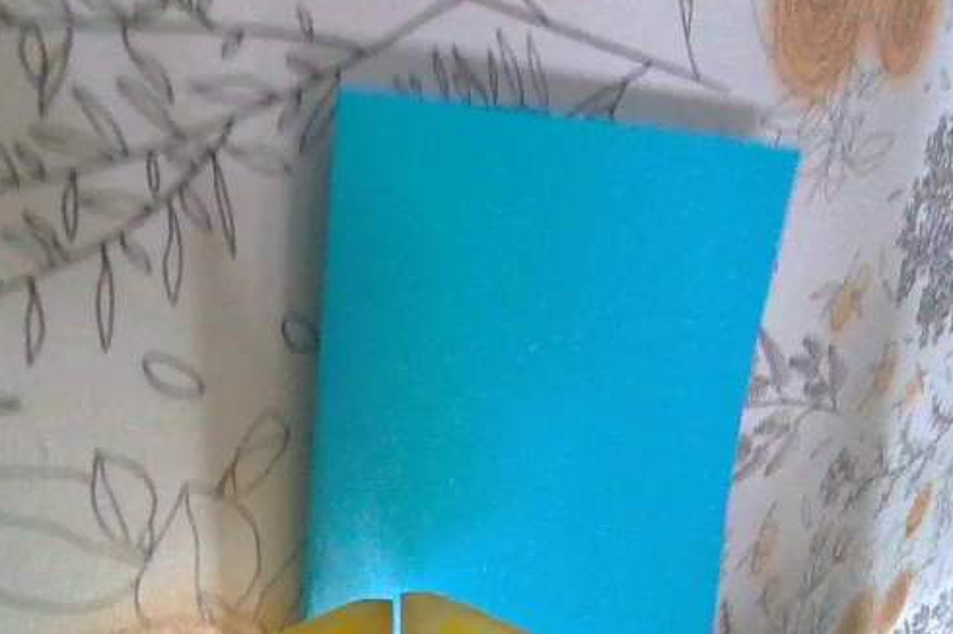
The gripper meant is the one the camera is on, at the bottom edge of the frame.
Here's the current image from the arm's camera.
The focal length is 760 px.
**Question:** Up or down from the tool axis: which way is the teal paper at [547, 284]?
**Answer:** Up.

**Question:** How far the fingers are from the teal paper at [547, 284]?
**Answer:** 1.9 in.

